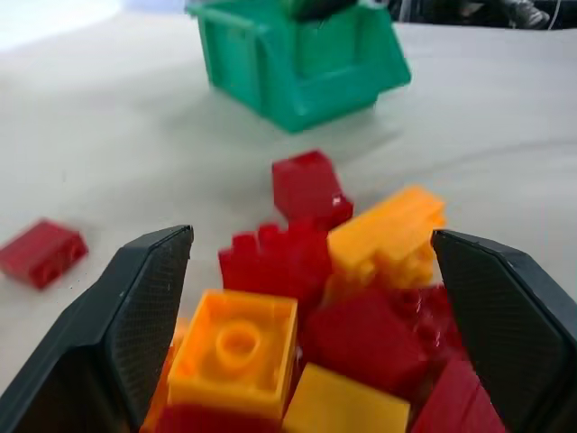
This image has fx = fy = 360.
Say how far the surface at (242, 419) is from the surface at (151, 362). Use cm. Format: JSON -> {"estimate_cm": 4.8}
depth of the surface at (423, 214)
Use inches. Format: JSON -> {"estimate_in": 6.5}
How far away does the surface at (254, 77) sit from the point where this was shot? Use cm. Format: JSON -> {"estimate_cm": 30.8}
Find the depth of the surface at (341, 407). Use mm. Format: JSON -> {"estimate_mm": 106}
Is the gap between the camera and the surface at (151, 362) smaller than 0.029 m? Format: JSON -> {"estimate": false}
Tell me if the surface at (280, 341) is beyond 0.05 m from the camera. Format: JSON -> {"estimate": true}
